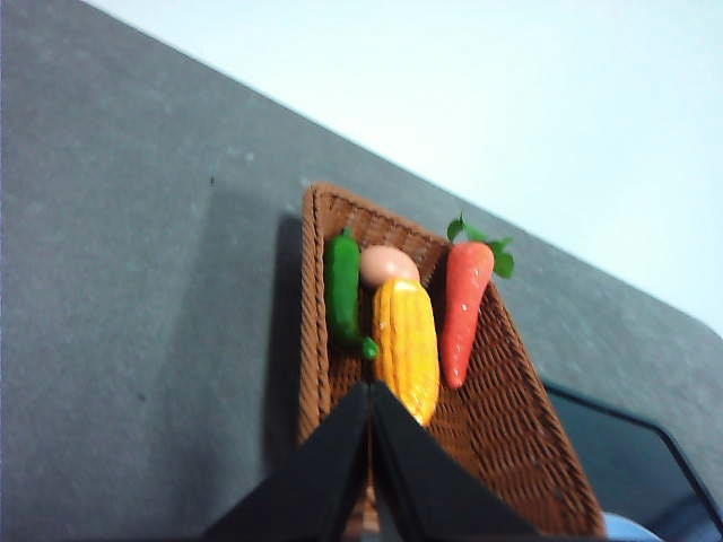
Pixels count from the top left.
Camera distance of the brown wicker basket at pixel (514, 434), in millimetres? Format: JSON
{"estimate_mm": 364}
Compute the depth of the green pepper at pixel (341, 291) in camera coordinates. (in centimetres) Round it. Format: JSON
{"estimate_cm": 38}
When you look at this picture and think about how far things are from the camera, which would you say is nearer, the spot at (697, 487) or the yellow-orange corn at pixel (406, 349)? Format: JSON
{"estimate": "yellow-orange corn at pixel (406, 349)"}
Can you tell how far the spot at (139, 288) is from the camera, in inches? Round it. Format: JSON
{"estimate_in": 13}
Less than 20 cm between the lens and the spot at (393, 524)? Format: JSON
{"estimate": true}
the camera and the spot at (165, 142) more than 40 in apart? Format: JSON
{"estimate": false}
